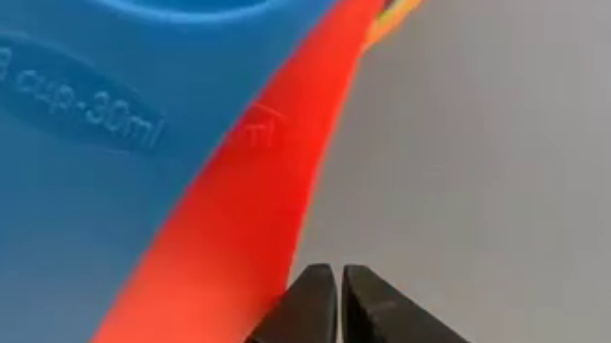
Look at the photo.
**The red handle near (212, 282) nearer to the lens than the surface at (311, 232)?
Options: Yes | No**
Yes

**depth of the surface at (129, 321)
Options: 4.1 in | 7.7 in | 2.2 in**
4.1 in

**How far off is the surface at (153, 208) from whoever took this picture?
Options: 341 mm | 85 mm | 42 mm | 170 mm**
85 mm

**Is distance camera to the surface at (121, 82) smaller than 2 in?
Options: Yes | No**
No

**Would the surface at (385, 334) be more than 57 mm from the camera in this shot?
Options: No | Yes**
Yes

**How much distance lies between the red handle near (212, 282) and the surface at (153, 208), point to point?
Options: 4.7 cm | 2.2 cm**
2.2 cm

